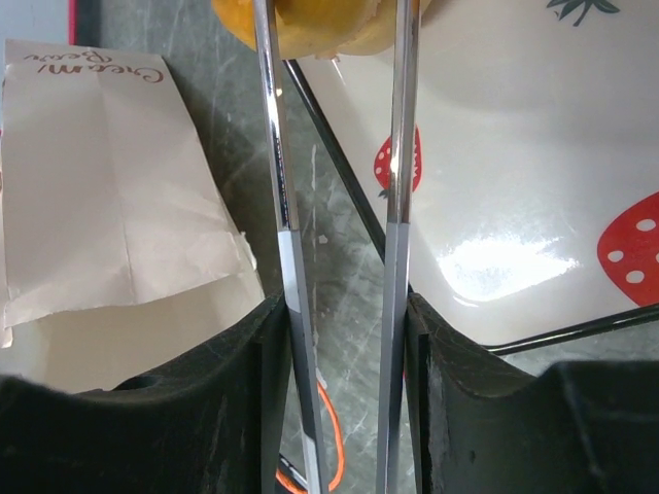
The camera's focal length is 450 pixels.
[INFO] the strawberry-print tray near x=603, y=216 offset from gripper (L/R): right by 10 centimetres
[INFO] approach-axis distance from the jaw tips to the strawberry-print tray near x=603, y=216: 4 centimetres
